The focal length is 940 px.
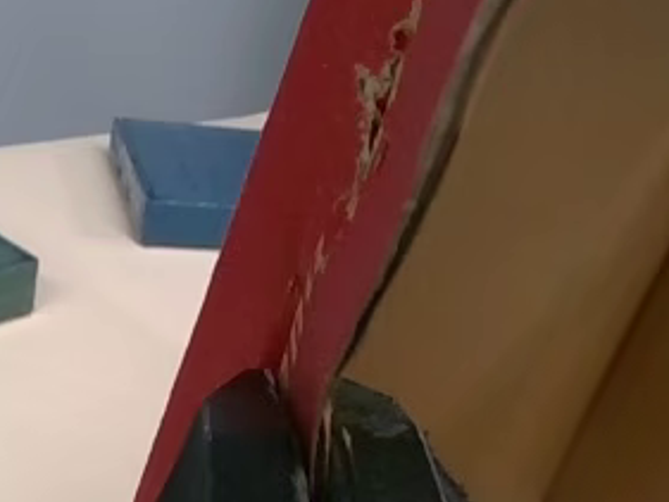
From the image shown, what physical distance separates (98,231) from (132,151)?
7.1 centimetres

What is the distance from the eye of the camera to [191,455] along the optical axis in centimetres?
7.1

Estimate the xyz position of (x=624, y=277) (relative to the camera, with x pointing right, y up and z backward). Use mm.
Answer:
(75, -7, -256)

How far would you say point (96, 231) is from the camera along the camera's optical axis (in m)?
0.540

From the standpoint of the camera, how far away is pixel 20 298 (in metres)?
0.434

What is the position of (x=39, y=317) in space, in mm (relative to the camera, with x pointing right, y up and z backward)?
(-143, -32, -441)

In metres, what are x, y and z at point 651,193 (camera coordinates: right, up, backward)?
(0.075, 0.013, -0.239)

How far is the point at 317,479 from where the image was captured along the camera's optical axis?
0.073 meters

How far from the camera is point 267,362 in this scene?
91 millimetres

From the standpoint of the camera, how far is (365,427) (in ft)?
0.249

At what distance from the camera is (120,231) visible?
0.547 meters

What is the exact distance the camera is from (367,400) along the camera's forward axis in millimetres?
79

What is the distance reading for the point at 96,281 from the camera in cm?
48.6
